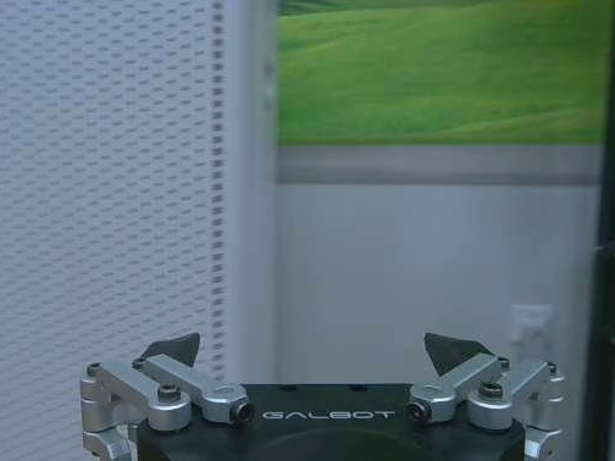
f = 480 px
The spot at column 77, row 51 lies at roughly 560 mm from the camera.
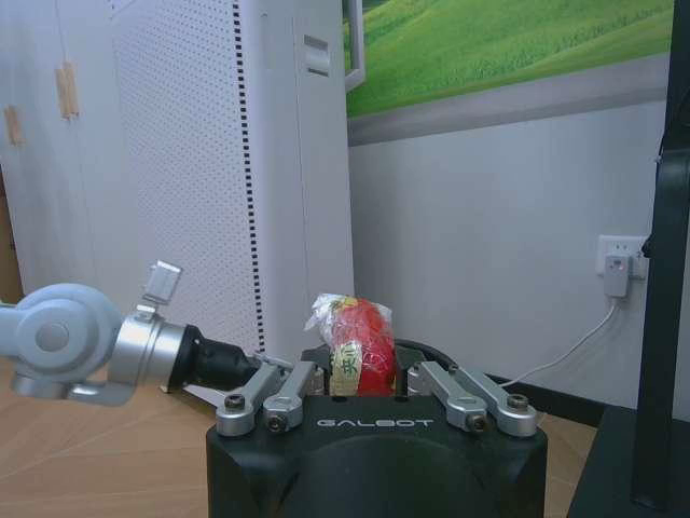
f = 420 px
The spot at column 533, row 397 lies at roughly 1024 mm from the camera.
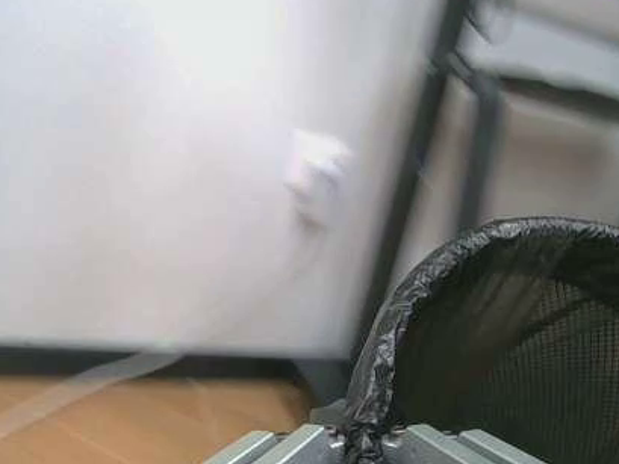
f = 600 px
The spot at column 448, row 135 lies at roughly 1020 mm from the camera.
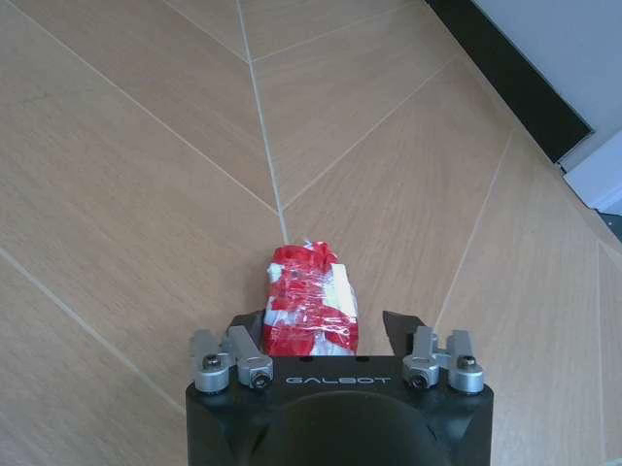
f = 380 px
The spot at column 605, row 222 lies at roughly 508 mm from the camera.
